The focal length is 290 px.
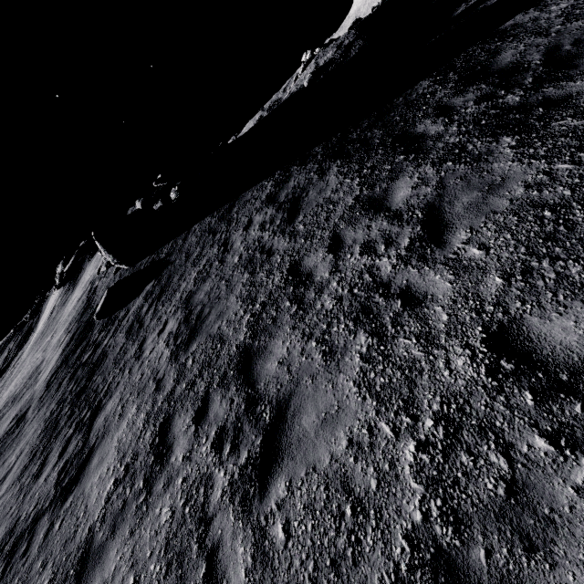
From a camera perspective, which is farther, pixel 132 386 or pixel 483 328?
pixel 132 386

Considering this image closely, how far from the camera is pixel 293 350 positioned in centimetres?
491

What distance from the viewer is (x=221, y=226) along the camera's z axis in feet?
35.2

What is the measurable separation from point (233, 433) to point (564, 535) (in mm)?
3833

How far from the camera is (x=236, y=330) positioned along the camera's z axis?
6.28m

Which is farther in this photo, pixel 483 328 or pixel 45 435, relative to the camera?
pixel 45 435

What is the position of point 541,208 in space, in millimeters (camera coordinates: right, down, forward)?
(3138, -1050, 3672)

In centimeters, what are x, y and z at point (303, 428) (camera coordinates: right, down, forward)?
(15, 179, 384)

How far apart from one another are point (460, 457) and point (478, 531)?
1.72 ft

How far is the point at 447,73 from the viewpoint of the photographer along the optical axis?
307 inches

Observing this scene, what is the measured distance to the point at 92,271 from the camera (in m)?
21.6

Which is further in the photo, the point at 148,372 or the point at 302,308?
the point at 148,372

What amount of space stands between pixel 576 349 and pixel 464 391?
3.27 feet

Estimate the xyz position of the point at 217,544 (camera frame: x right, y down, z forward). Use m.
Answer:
(-0.91, 3.08, 3.57)

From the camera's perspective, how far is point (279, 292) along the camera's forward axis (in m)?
6.21

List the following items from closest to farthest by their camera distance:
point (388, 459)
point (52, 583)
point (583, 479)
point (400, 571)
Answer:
point (583, 479)
point (400, 571)
point (388, 459)
point (52, 583)

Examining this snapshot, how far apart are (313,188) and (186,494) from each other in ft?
23.9

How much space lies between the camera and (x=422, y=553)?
240 cm

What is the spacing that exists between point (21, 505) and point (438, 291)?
11.2 metres

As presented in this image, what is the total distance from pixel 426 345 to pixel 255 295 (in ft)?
13.3

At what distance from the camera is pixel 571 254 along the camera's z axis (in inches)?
123

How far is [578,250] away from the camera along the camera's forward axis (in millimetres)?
3111

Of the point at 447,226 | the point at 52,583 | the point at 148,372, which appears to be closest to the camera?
the point at 447,226
